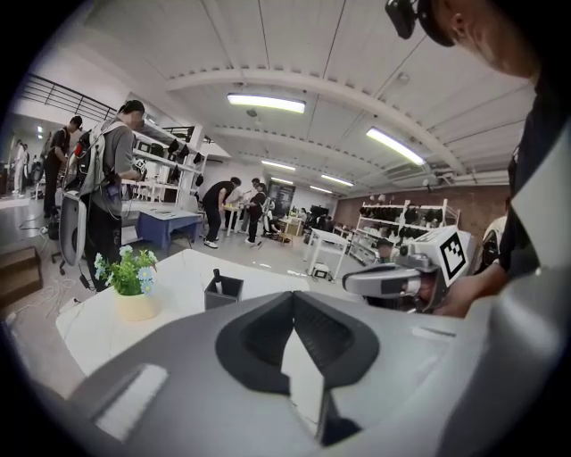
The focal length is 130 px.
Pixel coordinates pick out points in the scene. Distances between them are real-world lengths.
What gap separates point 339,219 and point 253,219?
10.408ft

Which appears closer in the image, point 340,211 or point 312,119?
point 312,119

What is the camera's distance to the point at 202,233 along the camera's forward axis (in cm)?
271.0

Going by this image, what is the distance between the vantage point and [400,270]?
15.5 centimetres

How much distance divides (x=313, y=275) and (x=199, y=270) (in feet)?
7.207

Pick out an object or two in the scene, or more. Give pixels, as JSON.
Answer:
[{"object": "holder", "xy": [226, 295]}]

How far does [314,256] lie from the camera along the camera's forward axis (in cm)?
238.3

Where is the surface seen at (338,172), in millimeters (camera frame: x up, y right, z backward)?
(1922, 1822, -4401)

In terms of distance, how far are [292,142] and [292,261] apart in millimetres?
3012

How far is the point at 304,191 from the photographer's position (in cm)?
464.9

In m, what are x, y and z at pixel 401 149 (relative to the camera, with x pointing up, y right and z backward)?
(1.246, 1.843, -1.587)

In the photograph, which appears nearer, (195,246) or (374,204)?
(195,246)

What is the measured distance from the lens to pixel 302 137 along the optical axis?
2.974 m

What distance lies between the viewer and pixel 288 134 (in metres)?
2.995

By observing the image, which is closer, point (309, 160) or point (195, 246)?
point (195, 246)

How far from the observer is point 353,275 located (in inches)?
7.13

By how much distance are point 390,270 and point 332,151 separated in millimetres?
3889

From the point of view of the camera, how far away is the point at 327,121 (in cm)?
214.5
